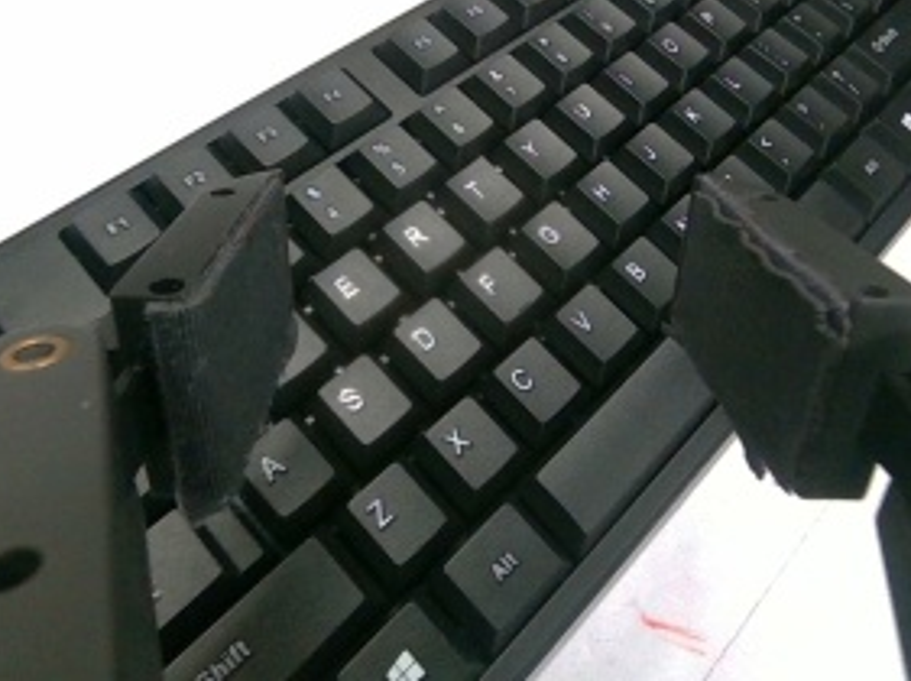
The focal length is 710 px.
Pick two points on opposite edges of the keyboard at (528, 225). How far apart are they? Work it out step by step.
Actual size ≈ 13.3 cm
Endpoints: (407, 13), (683, 494)
Apparent size = √((683 - 407)² + (494 - 13)²) = 555 px
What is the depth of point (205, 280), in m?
0.081
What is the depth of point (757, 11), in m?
0.198
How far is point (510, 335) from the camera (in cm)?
14.5
